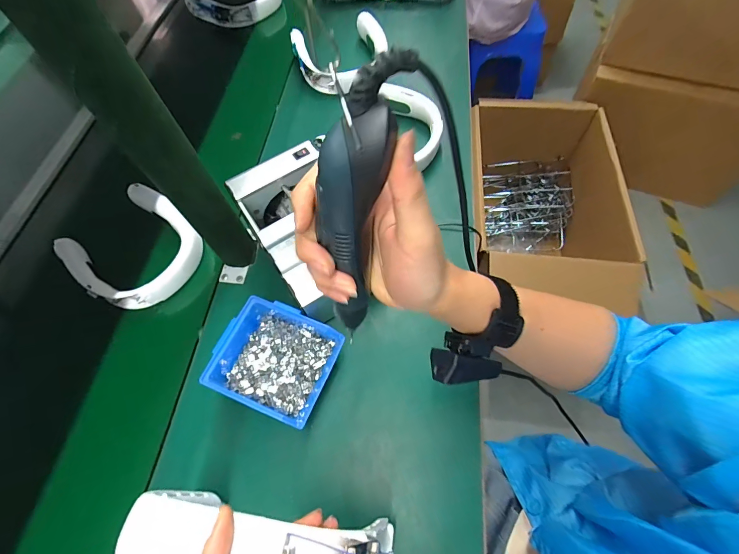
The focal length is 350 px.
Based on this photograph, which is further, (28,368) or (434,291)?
(28,368)

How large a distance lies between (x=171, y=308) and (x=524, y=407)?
1045 mm

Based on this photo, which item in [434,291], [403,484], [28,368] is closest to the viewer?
[434,291]

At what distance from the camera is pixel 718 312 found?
4.575ft

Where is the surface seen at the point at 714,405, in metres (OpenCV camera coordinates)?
(0.243, 0.091, 0.249)

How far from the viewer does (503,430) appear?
116.9cm

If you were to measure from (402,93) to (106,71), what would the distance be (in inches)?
19.69

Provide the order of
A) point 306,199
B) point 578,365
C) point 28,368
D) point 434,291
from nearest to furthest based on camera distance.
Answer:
1. point 306,199
2. point 434,291
3. point 578,365
4. point 28,368

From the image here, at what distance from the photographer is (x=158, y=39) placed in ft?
3.753

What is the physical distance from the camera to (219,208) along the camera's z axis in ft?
1.580

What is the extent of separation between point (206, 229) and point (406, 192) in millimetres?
385

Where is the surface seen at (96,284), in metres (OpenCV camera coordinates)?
(-0.414, 0.012, 0.535)

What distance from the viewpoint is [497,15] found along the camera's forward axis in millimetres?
1286

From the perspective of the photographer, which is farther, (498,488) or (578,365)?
(498,488)

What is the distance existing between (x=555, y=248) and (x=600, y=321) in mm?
1274

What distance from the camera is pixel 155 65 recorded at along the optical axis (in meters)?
1.177

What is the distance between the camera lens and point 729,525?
8.68 inches

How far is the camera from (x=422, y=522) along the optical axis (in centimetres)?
40.2

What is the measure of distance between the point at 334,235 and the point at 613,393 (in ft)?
1.034

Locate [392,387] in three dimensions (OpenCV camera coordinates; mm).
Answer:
(31, 148, 473)

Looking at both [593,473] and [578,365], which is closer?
[578,365]

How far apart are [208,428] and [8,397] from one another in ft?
3.504

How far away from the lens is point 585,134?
1.320 m
